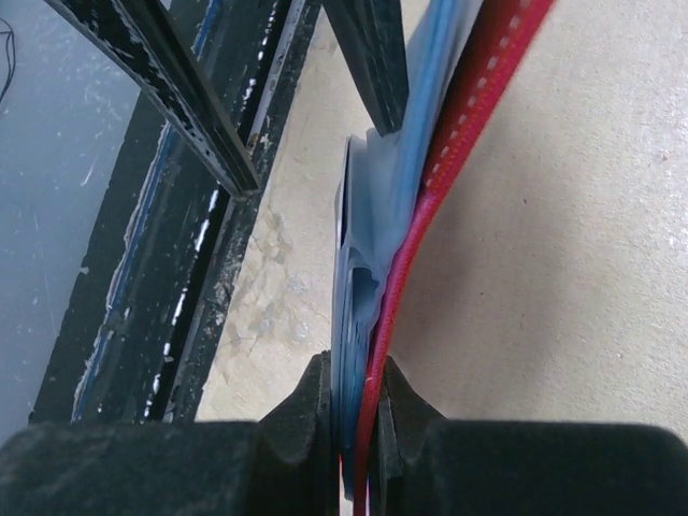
which of point x=24, y=103 and point x=654, y=177 does the camera see from farther away
Answer:
point x=24, y=103
Say which is more distant from the camera: point x=94, y=311 or point x=497, y=309.
Answer:
point x=94, y=311
As seen in the photo, which lies farther from the camera: point x=524, y=342 or point x=192, y=392?
Answer:
point x=192, y=392
